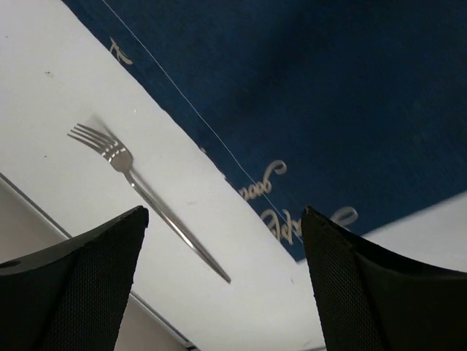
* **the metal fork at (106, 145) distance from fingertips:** 17.1 cm.
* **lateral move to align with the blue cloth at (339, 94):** Right 7.9 cm.
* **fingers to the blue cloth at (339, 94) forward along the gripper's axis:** 9.0 cm.
